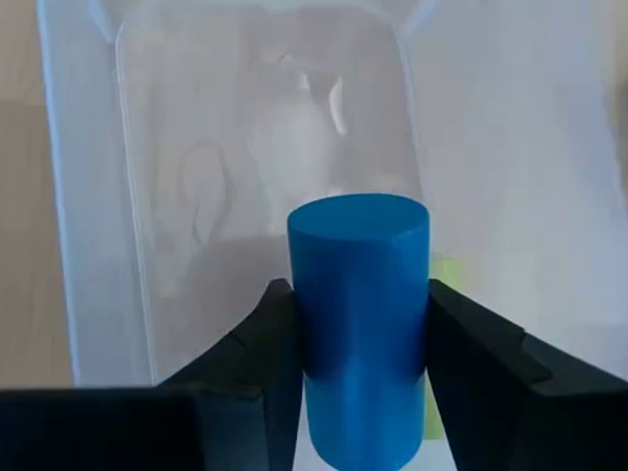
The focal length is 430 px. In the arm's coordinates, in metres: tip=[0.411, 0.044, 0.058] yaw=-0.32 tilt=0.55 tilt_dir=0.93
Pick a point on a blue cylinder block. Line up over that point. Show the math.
Blue cylinder block: at (356, 283)
Spot straight below the gripper: (362, 308)
Error right in the picture: about -0.009 m
Error up in the picture: about 0.005 m
Picture right, in the arm's axes = (cos(yaw), sin(yaw)) = (cos(-0.32), sin(-0.32)) = (0.949, -0.315)
Picture up, in the arm's axes = (-sin(yaw), cos(yaw)) = (0.315, 0.949)
Move = error right * picture right + error up * picture up = -0.009 * (0.949, -0.315) + 0.005 * (0.315, 0.949) = (-0.007, 0.008) m
New position = tip + move = (0.411, 0.044) + (-0.007, 0.008) = (0.404, 0.052) m
Length of the move = sqrt((-0.007)^2 + 0.008^2) = 0.011 m
Lined up before the move (within 0.02 m)? 0.011 < 0.02, so yes
